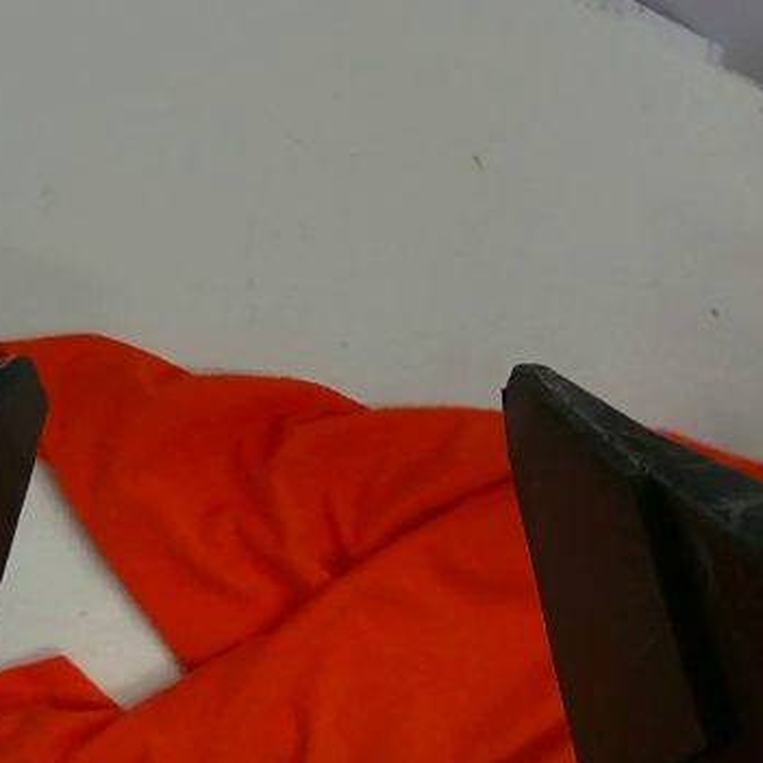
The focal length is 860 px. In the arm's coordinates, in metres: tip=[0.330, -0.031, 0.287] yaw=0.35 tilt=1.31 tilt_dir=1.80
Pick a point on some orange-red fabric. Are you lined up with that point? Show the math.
Orange-red fabric: at (322, 548)
Going straight down, the gripper lands at: (33, 539)
Gap right in the picture: about 0.135 m
Gap up in the picture: about 0.002 m
Picture right, in the arm's axes = (cos(yaw), sin(yaw)) = (cos(0.35), sin(0.35)) = (0.939, 0.343)
Picture up, in the arm's axes = (-sin(yaw), cos(yaw)) = (-0.343, 0.939)
Move = gap right * picture right + gap up * picture up = 0.135 * (0.939, 0.343) + 0.002 * (-0.343, 0.939) = (0.126, 0.048) m
New position = tip + move = (0.330, -0.031) + (0.126, 0.048) = (0.456, 0.017) m
Length of the move = sqrt(0.126^2 + 0.048^2) = 0.135 m
Lined up (within 0.02 m)? 0.135 >= 0.02, so no
